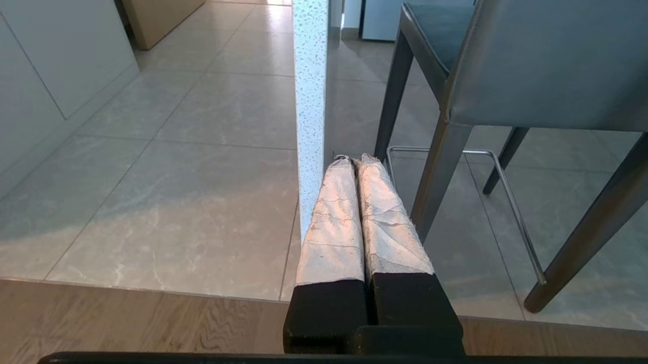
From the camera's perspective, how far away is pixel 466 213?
1081 mm

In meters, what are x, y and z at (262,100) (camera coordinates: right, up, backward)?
(-0.295, 0.408, -1.547)

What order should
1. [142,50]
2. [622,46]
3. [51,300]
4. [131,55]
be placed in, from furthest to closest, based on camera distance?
1. [142,50]
2. [131,55]
3. [51,300]
4. [622,46]

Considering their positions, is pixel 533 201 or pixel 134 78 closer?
pixel 533 201

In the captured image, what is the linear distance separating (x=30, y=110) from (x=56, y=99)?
11.6cm

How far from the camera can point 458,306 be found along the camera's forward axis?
851mm

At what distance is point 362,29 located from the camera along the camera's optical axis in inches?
81.16

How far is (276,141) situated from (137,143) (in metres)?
0.538

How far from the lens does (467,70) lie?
41.5cm

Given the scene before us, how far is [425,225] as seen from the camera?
619 millimetres

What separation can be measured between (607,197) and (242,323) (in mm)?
802

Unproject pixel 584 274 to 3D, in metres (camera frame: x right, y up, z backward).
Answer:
(0.741, -0.250, -0.929)

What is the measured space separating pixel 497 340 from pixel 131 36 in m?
2.282

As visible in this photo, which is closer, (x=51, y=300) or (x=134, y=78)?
(x=51, y=300)

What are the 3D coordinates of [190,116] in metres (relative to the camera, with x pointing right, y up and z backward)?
(-0.589, 0.307, -1.428)

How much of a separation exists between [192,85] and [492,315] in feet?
5.201

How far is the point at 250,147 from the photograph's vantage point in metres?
1.285

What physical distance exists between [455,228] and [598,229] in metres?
0.429

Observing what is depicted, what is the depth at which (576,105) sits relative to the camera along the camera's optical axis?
1.439ft

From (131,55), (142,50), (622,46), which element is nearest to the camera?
(622,46)

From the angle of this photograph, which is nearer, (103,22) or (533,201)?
(533,201)

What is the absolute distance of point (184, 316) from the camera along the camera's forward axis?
2.620 feet

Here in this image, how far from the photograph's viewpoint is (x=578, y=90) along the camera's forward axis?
0.423 m
